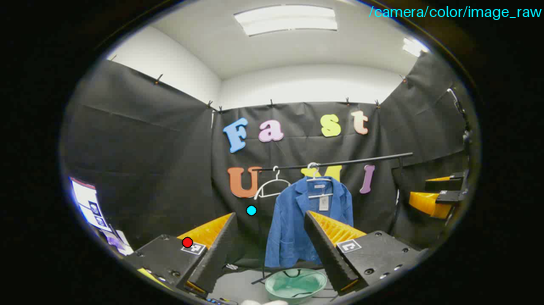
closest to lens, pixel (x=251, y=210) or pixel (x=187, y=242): pixel (x=187, y=242)
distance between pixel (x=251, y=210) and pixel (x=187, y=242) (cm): 101.3
